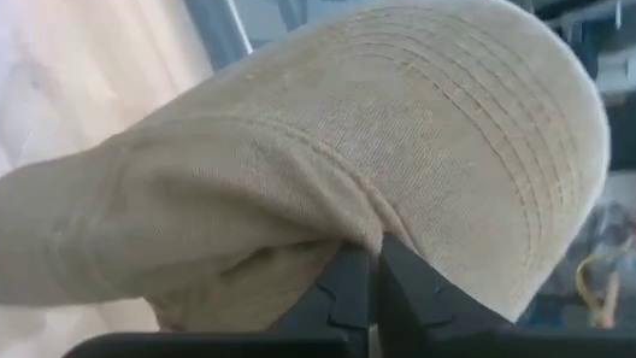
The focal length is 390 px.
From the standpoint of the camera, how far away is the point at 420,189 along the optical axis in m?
0.107

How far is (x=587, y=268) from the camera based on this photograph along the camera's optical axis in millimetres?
2250

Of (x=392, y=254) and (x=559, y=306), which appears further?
(x=559, y=306)

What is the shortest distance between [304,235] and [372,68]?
0.174ft

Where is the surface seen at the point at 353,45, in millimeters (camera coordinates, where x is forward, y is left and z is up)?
(121, -11, 41)

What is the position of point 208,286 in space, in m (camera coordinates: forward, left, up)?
(0.115, 0.032, -0.032)

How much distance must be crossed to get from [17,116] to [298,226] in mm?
164

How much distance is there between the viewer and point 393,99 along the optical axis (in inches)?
4.38

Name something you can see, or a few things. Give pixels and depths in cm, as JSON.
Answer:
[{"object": "stitched brim", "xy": [360, 236], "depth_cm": 9.8}, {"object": "tan hat", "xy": [371, 146], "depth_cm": 10.5}]

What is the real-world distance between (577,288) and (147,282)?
2.785 metres

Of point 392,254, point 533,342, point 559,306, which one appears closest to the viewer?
point 533,342

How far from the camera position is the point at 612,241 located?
227.2 centimetres

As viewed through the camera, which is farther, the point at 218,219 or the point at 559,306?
the point at 559,306

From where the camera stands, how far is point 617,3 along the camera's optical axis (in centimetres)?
258.1

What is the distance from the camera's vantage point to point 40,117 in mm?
193

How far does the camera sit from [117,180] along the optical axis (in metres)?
0.111

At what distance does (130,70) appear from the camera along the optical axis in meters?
0.224

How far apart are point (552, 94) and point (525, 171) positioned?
0.027 metres
